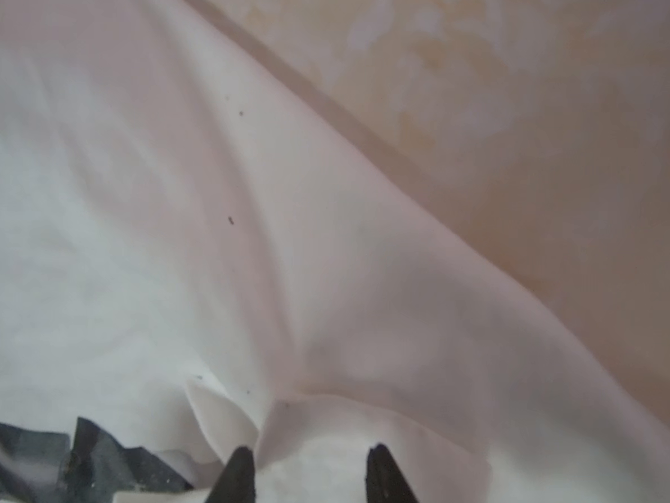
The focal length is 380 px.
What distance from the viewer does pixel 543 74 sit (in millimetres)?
96

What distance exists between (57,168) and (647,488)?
0.182 metres

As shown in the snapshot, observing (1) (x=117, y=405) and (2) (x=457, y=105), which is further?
(1) (x=117, y=405)

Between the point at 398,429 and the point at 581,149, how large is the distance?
0.086 m

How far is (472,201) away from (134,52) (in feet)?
0.325

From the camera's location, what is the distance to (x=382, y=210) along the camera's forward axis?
0.105 metres

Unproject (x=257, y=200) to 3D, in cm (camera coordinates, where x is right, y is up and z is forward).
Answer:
(-2.3, 1.4, 10.7)

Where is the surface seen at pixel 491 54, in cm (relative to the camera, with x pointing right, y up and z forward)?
(3.8, 4.5, 9.6)

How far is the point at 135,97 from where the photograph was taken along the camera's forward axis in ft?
0.330

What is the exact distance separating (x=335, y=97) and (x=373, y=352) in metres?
0.068

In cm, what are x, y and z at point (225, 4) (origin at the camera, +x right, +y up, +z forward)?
(-2.9, 6.1, 9.8)

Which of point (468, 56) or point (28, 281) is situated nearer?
point (468, 56)

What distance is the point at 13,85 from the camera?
10.4 centimetres

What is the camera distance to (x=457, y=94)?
9.9 centimetres

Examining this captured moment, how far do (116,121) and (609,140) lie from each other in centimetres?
12.9

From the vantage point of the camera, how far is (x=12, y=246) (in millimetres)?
117

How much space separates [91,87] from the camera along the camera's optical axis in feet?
0.329

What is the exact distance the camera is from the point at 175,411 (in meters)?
0.125

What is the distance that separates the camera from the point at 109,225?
107mm

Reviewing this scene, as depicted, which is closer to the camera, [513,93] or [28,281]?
[513,93]

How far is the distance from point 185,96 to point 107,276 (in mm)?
58
